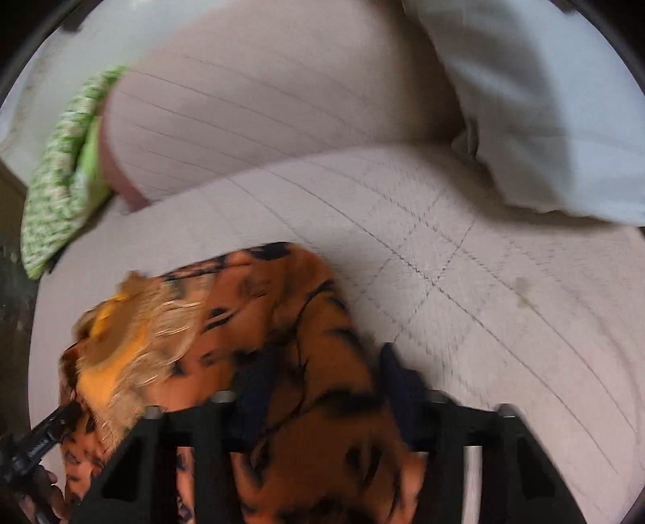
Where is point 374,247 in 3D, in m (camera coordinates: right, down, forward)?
(0.031, -0.023, 0.151)

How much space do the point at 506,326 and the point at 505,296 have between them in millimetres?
18

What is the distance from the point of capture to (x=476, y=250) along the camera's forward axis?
0.429ft

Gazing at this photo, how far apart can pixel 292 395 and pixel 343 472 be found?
3.8cm

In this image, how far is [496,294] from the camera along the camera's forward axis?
0.386 feet

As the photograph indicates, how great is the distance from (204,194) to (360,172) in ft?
0.533

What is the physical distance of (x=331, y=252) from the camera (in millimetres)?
158

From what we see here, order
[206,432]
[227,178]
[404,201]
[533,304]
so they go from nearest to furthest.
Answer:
1. [206,432]
2. [533,304]
3. [404,201]
4. [227,178]

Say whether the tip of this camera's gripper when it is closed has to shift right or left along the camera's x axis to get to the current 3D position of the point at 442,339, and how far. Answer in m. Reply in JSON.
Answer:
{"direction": "right", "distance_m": 0.061}

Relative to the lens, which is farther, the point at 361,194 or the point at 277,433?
the point at 361,194

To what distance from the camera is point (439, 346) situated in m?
0.118

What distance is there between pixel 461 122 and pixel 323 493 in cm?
27.4

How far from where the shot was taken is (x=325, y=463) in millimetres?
72

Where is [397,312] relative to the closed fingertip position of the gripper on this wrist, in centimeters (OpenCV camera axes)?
(3.9, -2.1, 0.2)

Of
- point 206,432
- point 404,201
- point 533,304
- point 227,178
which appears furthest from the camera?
point 227,178

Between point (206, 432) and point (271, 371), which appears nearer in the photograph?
point (206, 432)

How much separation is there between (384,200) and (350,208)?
0.025 m

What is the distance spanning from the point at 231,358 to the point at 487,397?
13.0cm

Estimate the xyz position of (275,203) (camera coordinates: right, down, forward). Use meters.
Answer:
(-0.039, -0.065, 0.191)

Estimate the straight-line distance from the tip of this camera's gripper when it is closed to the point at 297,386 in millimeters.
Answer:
35

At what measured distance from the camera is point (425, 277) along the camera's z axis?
134 mm

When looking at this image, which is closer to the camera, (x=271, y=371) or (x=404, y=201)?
(x=271, y=371)

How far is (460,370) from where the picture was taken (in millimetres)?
109

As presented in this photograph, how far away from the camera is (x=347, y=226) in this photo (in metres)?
0.163

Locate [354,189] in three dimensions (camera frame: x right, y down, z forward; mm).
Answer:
(22, -70, 175)

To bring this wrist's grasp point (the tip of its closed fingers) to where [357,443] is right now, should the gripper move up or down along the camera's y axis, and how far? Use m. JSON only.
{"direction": "down", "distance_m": 0.021}

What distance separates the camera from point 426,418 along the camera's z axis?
0.231 feet
